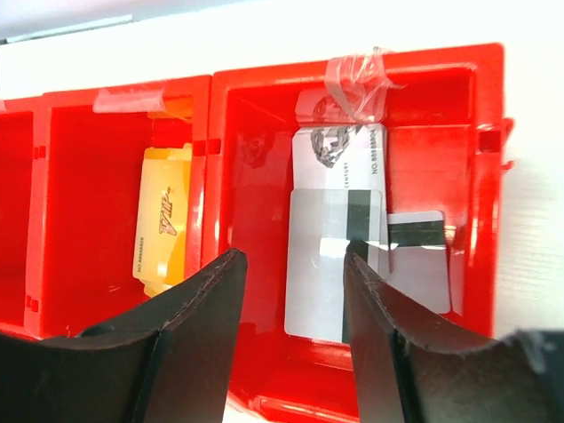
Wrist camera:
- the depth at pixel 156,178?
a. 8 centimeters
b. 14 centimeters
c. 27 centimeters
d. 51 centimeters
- c. 27 centimeters
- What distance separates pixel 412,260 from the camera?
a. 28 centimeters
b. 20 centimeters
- b. 20 centimeters
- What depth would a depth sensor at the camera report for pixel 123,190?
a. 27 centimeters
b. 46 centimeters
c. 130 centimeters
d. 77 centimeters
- a. 27 centimeters
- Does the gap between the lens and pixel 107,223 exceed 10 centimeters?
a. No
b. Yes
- b. Yes
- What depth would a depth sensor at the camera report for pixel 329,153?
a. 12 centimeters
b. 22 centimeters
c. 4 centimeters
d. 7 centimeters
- b. 22 centimeters
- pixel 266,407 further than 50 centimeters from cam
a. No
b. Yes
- a. No
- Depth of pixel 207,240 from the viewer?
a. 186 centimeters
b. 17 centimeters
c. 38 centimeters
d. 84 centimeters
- b. 17 centimeters
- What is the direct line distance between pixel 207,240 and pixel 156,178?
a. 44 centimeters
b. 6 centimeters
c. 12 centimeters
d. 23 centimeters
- c. 12 centimeters
